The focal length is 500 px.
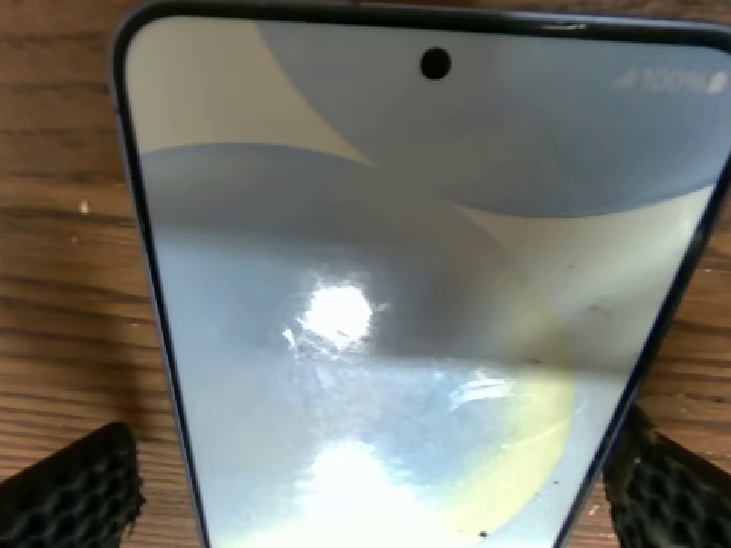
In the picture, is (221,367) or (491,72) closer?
(491,72)

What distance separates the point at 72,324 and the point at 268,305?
3.7 centimetres

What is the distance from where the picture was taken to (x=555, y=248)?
72 mm

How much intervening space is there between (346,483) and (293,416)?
0.063 ft

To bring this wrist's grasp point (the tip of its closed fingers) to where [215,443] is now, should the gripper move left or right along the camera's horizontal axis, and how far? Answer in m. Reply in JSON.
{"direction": "left", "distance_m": 0.026}

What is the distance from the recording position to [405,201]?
6.9 centimetres

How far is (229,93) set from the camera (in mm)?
63

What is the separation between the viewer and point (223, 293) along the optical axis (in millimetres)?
78

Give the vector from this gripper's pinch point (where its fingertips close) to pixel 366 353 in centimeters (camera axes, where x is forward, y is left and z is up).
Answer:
(-1.3, -0.3, 2.1)

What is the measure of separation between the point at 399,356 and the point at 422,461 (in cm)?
2.5

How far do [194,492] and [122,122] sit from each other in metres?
0.08

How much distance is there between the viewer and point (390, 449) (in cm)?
9.2

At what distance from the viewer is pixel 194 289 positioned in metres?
0.08

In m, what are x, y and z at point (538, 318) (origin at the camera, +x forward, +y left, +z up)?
(0.078, -0.027, -0.007)

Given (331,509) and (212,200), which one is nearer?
(212,200)

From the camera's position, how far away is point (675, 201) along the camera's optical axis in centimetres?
6.9

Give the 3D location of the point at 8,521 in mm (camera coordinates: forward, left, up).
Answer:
(61, 46, -32)

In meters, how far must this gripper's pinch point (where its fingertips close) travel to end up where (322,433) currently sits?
0.008

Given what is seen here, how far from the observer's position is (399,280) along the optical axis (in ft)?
0.25

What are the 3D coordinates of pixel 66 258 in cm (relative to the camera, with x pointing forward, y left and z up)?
(7.8, 4.8, 0.3)

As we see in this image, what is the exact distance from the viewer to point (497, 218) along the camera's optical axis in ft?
0.23

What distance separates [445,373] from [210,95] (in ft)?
0.18

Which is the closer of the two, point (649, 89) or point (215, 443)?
point (649, 89)
